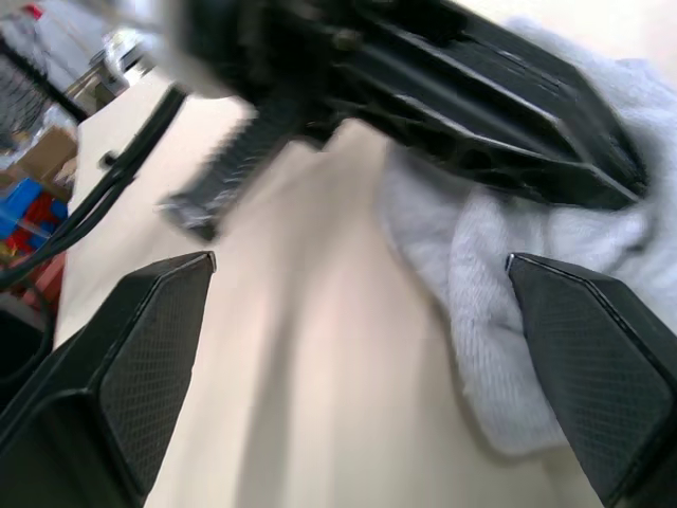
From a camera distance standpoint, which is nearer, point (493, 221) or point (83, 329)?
point (83, 329)

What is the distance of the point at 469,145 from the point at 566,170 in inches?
0.90

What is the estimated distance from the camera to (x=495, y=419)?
0.094m

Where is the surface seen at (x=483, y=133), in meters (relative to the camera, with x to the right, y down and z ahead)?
(0.033, -0.027, 0.093)

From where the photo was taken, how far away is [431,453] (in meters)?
0.104

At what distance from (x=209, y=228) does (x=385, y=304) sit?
0.213ft

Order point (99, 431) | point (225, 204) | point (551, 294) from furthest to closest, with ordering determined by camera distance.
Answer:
point (225, 204) → point (551, 294) → point (99, 431)

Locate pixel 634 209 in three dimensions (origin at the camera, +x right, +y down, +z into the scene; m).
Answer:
(0.069, -0.010, 0.095)

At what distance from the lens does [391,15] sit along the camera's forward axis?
9.6 centimetres

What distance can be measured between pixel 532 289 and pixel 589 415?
2.6 centimetres

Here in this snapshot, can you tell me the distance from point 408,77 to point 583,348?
0.222ft

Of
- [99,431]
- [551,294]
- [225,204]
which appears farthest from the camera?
[225,204]

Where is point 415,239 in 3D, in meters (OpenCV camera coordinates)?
(0.027, -0.004, 0.146)

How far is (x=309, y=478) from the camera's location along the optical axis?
12.4 cm

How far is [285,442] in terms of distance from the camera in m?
0.136

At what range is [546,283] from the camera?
8.4 centimetres

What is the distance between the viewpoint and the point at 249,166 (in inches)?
4.45

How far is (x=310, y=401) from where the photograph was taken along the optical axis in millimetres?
141

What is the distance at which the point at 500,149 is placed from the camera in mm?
94

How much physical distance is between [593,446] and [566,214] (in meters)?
0.055

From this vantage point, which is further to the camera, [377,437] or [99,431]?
[377,437]

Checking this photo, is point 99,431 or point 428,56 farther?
point 428,56

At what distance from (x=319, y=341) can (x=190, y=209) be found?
0.230 feet
